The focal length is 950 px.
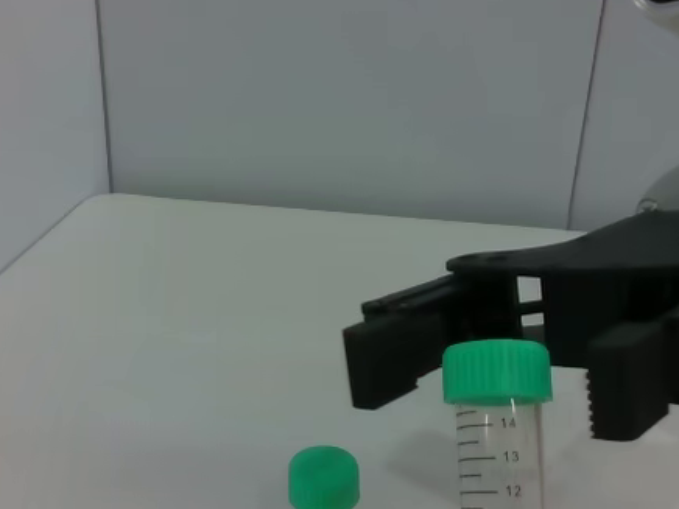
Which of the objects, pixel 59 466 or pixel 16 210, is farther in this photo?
pixel 16 210

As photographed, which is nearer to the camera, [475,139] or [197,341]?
[197,341]

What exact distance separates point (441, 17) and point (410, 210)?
0.16 meters

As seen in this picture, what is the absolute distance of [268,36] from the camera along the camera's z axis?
771 mm

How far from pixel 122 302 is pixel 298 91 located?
25.7 centimetres

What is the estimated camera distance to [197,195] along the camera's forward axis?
2.733ft

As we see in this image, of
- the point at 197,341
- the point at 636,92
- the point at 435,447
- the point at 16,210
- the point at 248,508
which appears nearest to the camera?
the point at 248,508

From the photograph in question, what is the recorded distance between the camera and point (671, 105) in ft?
2.49

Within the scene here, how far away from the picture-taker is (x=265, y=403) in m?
0.52

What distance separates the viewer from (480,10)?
2.447ft

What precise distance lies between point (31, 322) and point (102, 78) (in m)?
0.28

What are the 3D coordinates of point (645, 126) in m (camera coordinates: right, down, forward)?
(0.237, -0.099, 0.767)

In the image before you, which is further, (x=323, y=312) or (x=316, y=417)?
(x=323, y=312)

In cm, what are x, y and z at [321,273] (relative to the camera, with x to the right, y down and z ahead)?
(-1.3, 1.4, 68.6)

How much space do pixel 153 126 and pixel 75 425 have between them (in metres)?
0.38

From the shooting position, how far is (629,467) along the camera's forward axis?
1.603 feet

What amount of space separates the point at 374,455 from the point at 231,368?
0.12 m

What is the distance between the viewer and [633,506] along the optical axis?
18.07 inches

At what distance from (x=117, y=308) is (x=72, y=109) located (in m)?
0.21

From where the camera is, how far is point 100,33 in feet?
2.57

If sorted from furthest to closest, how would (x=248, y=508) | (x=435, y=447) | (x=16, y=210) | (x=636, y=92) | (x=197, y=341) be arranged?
(x=636, y=92)
(x=16, y=210)
(x=197, y=341)
(x=435, y=447)
(x=248, y=508)

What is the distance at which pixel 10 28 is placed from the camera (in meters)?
0.64

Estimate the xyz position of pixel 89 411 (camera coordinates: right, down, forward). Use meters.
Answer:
(-0.135, 0.085, 0.505)
